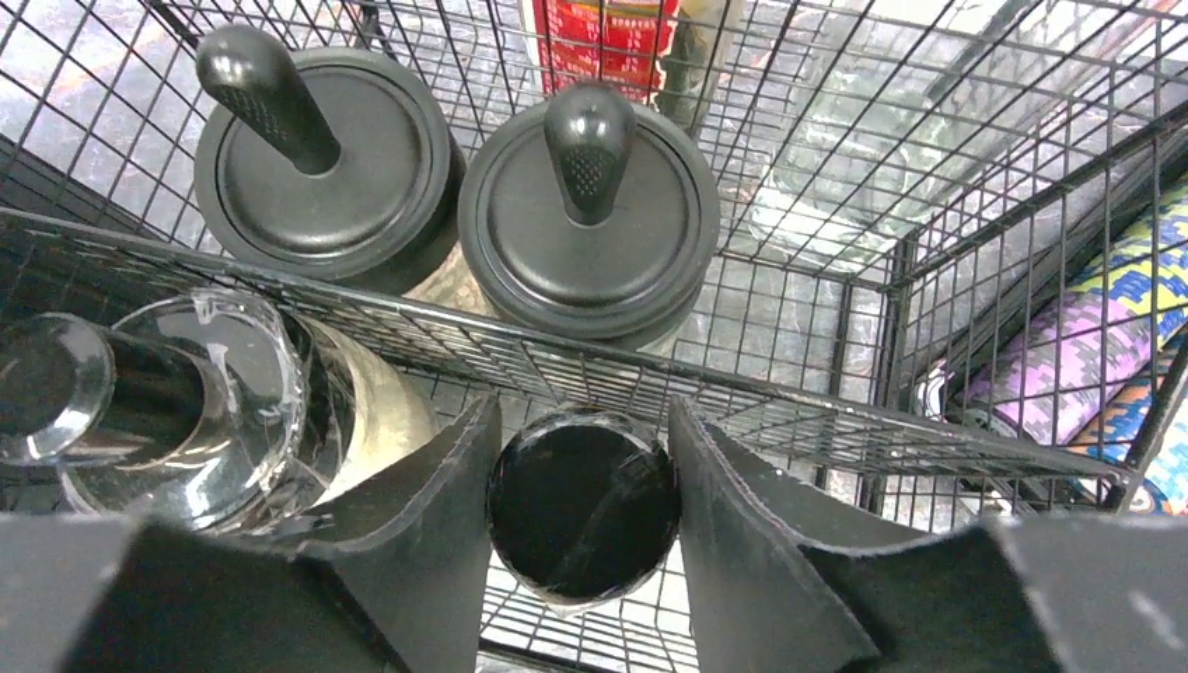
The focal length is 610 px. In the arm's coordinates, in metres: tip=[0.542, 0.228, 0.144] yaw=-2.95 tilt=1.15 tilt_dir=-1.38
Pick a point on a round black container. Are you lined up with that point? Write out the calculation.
Round black container: at (583, 497)
Where the gripper would land, going straight down: (586, 408)
Offset right in the picture ≈ 0.000 m
Offset up in the picture ≈ -0.021 m
Picture right, in the arm's axes = (cos(yaw), sin(yaw)) = (cos(-2.95), sin(-2.95)) = (-0.982, -0.190)
Picture up, in the arm's axes = (-sin(yaw), cos(yaw)) = (0.190, -0.982)
Move = offset right × picture right + offset up × picture up = 0.000 × (-0.982, -0.190) + (-0.021) × (0.190, -0.982) = (-0.004, 0.021) m
Goal = tip + move = (0.542, 0.228) + (-0.004, 0.021) = (0.538, 0.249) m
Length of the move = √((-0.004)² + 0.021²) = 0.021 m
Lined up (within 0.02 m)? 0.021 ≥ 0.02, so no
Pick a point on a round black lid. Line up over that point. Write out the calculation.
Round black lid: at (587, 202)
Where the gripper would land, going straight down: (586, 408)
Offset right in the picture ≈ 0.001 m
Offset up in the picture ≈ 0.037 m
Picture right, in the arm's axes = (cos(yaw), sin(yaw)) = (cos(-2.95), sin(-2.95)) = (-0.982, -0.190)
Picture up, in the arm's axes = (-sin(yaw), cos(yaw)) = (0.190, -0.982)
Move = offset right × picture right + offset up × picture up = 0.001 × (-0.982, -0.190) + 0.037 × (0.190, -0.982) = (0.006, -0.037) m
Goal = tip + move = (0.542, 0.228) + (0.006, -0.037) = (0.548, 0.191) m
Length of the move = √(0.006² + (-0.037)²) = 0.037 m
Lined up before moving (within 0.02 m)? 0.037 ≥ 0.02, so no
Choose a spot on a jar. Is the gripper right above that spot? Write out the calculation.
Jar: at (212, 414)
Where the gripper would land, going straight down: (586, 408)
Offset right in the picture ≈ -0.074 m
Offset up in the picture ≈ -0.005 m
Picture right, in the arm's axes = (cos(yaw), sin(yaw)) = (cos(-2.95), sin(-2.95)) = (-0.982, -0.190)
Picture up, in the arm's axes = (-sin(yaw), cos(yaw)) = (0.190, -0.982)
Move = offset right × picture right + offset up × picture up = -0.074 × (-0.982, -0.190) + (-0.005) × (0.190, -0.982) = (0.072, 0.019) m
Goal = tip + move = (0.542, 0.228) + (0.072, 0.019) = (0.614, 0.247) m
Length of the move = √(0.072² + 0.019²) = 0.074 m
Lined up (within 0.02 m)? 0.074 ≥ 0.02, so no
